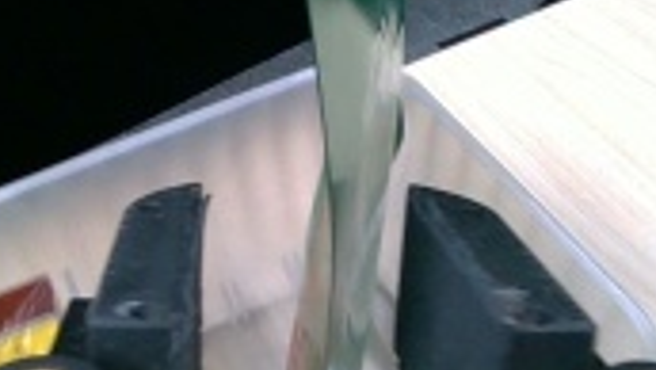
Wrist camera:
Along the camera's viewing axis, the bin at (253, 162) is 26.4 centimetres out.
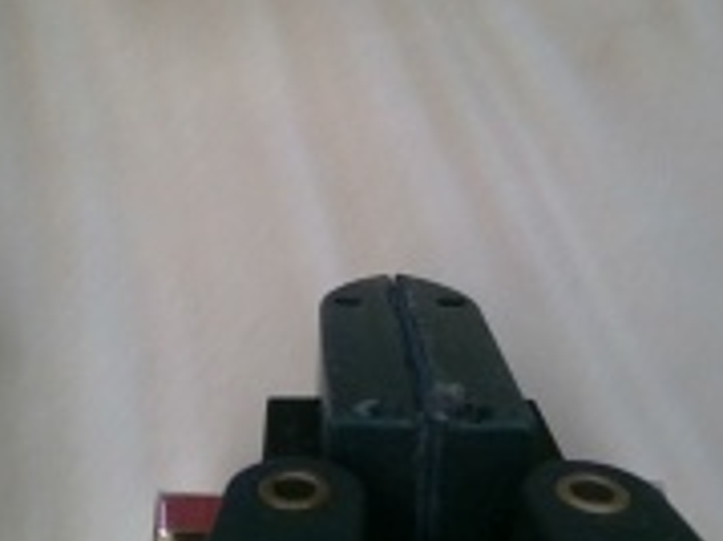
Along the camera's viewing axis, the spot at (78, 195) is 14.6 centimetres out.
